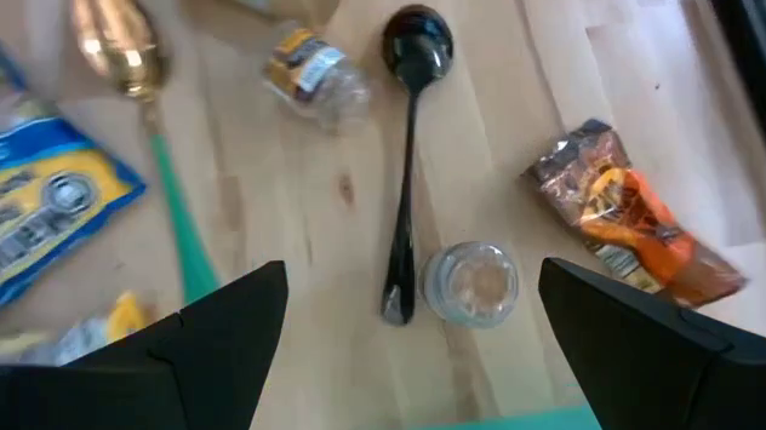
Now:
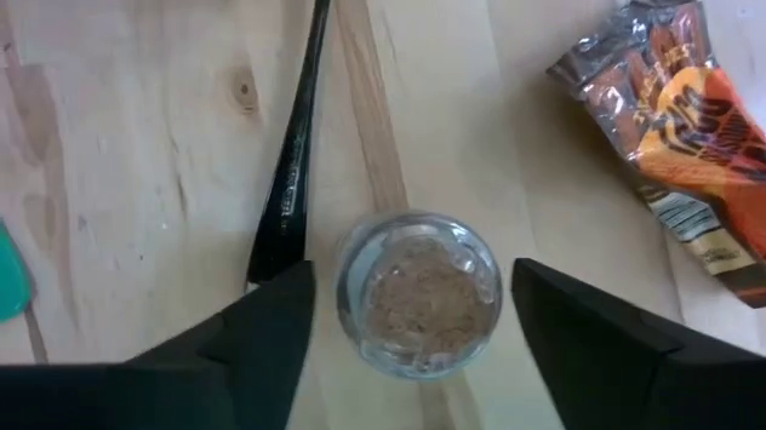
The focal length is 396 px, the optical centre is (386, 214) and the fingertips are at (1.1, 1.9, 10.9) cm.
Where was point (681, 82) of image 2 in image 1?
[607, 178]
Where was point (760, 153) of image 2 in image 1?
[651, 220]
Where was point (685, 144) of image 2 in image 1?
[609, 215]
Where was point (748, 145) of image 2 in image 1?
[645, 216]
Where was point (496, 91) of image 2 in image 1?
[492, 185]
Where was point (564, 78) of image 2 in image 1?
[531, 179]
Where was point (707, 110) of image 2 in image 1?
[625, 194]
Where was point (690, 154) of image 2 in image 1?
[612, 221]
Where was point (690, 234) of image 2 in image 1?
[625, 272]
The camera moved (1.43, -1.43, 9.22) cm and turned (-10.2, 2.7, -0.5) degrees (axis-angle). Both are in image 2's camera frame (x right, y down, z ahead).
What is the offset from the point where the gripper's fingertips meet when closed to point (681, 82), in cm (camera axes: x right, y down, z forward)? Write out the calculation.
Match in image 1: (607, 178)
Lens distortion: small
Without the rotation = (607, 178) rotated by (10.2, -2.7, 0.5) degrees = (590, 109)
Disparity in x = 590 - 681 = -91 px
Pixels from centre = 590 - 386 = 204 px
Depth = (focal length × move right - pixels from centre × move ahead) / disparity = (396 × 1.43 - 204 × 9.22) / (-91) = (566.28 - 1880.88) / (-91) = -1314.6 / (-91) = 14.4 cm
Right of the camera ≈ 10.9 cm
Down from the camera ≈ -4.8 cm
From the fingertips = (right, down, depth) - fingertips = (10.9, -4.8, 14.4) - (1.1, 1.9, 10.9) = (9.8, -6.7, 3.5) cm
Between the fingers? no
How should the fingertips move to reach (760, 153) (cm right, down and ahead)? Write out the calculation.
Match in image 1: (651, 220)
Lens distortion: small
Without the rotation = (651, 220) rotated by (10.2, -2.7, 0.5) degrees = (628, 152)
Disparity in x = 628 - 760 = -132 px
Pixels from centre = 628 - 386 = 242 px
Depth = (focal length × move right - pixels from centre × move ahead) / disparity = (396 × 1.43 - 242 × 9.22) / (-132) = (566.28 - 2231.24) / (-132) = -1664.96 / (-132) = 12.6 cm
Right of the camera ≈ 12.1 cm
Down from the camera ≈ -2.0 cm
From the fingertips = (right, down, depth) - fingertips = (12.1, -2.0, 12.6) - (1.1, 1.9, 10.9) = (11.0, -3.9, 1.7) cm
Between the fingers? no
